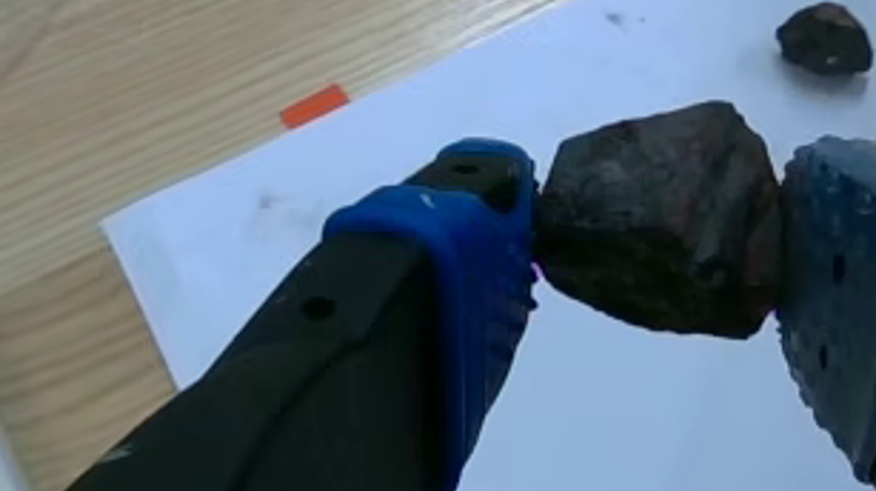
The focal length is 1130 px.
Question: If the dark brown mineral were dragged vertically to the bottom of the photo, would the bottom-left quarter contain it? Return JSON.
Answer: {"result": "no"}

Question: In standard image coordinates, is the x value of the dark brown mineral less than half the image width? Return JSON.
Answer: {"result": "no"}

